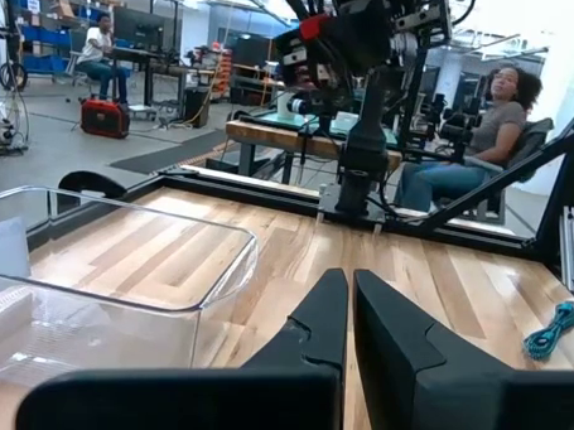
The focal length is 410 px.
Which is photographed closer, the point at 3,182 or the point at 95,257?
the point at 95,257

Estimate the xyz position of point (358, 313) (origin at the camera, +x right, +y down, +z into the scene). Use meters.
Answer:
(0.016, 0.022, 0.090)

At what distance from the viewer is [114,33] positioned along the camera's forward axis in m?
4.96

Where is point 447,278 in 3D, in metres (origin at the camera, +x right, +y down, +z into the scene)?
(0.236, 0.093, 0.581)

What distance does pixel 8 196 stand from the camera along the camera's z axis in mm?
391

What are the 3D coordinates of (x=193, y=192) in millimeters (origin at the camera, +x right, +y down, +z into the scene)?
(-172, -42, 783)

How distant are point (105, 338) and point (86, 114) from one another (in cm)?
460.7

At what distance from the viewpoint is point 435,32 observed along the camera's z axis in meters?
0.38

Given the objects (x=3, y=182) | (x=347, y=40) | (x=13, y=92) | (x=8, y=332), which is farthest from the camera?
(x=13, y=92)

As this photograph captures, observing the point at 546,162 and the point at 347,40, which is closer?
the point at 347,40

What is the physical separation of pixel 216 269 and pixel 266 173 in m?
2.01

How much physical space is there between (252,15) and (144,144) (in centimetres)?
211.6

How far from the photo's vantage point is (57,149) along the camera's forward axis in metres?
3.70

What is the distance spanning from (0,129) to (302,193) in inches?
144.19

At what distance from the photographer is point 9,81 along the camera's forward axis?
148.08 inches

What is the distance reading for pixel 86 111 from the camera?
4335mm

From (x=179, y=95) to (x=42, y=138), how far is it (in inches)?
70.96

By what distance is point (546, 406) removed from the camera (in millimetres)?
33

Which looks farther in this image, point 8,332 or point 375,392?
point 8,332

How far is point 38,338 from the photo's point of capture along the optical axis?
320 millimetres

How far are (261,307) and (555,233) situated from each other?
55.1 centimetres

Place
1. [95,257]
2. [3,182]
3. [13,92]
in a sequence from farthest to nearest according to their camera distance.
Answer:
[13,92] → [3,182] → [95,257]

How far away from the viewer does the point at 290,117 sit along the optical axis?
199.8 centimetres
